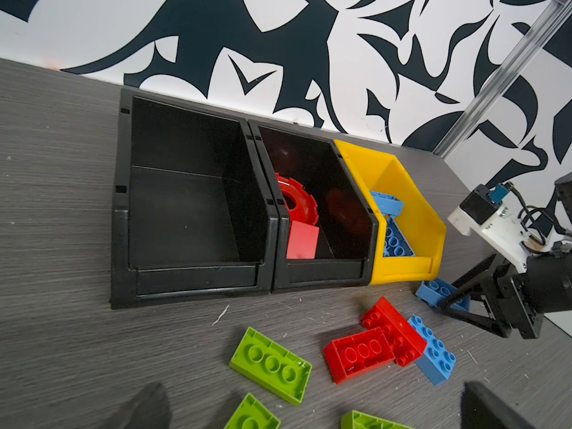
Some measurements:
**Is the black bin at 193,217 lost if only the right half of the frame is kept?**
yes

**Suppose a toy car drives from the black bin at 193,217 straight to the photo's left side. Does it have to cross the middle of the photo?**
no

